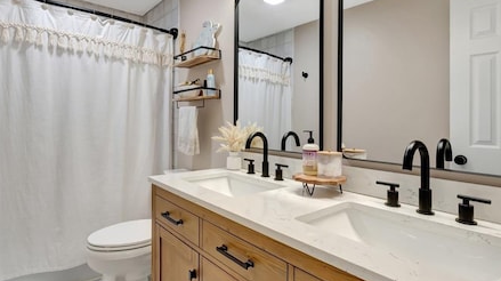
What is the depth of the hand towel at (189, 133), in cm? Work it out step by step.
Edges: (188, 105), (188, 156)
True size: about 37.3 cm
Apparent size = 156 - 105 = 51 px
Focal length: about 300 px
Depth = focal length * true size / apparent size = 300 * 37.3 / 51 = 219.4 cm
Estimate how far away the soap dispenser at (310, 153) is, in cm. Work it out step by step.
Edges: (310, 130), (310, 175)
True size: about 19.8 cm
Apparent size = 175 - 130 = 45 px
Depth = focal length * true size / apparent size = 300 * 19.8 / 45 = 132.0 cm
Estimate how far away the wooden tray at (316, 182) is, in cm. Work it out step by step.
Edges: (292, 178), (345, 181)
True size: about 21.4 cm
Apparent size = sqrt((345 - 292)^2 + (181 - 178)^2) = 53 px
Depth = focal length * true size / apparent size = 300 * 21.4 / 53 = 121.1 cm
